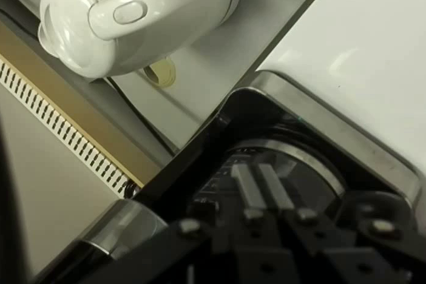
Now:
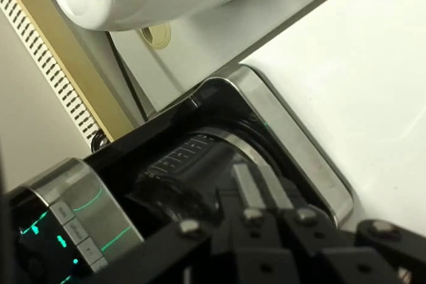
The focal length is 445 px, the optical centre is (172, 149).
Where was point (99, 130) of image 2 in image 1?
[129, 181]
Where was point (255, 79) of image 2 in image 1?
[278, 80]
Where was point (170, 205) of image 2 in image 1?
hidden
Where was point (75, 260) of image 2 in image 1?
out of view
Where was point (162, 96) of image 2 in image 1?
[182, 132]
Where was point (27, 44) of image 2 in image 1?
[38, 116]
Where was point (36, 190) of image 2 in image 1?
[91, 240]
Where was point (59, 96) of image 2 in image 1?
[81, 157]
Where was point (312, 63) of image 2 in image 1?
[332, 48]
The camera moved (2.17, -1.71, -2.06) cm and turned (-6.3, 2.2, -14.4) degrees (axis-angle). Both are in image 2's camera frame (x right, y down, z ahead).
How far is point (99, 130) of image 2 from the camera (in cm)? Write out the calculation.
Match in image 1: (129, 181)
Lens distortion: small
With the camera's turn undone = (129, 181) rotated by (6.3, -2.2, 14.4) degrees = (111, 119)
Parallax in x = 111 - 99 = 12 px
Pixels from centre = 111 - 172 = -61 px
Depth = (focal length * move right - pixels from centre * move ahead) / parallax = (445 * 2.17 - (-61) * (-2.06)) / 12 = (965.65 - 125.66) / 12 = 839.99 / 12 = 70.0 cm
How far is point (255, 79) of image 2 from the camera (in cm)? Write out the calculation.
Match in image 1: (278, 80)
Lens distortion: small
With the camera's turn undone = (278, 80) rotated by (6.3, -2.2, 14.4) degrees = (282, 57)
Parallax in x = 282 - 255 = 27 px
Pixels from centre = 282 - 172 = 110 px
Depth = (focal length * move right - pixels from centre * move ahead) / parallax = (445 * 2.17 - 110 * (-2.06)) / 27 = (965.65 - (-226.6)) / 27 = 1192.25 / 27 = 44.2 cm
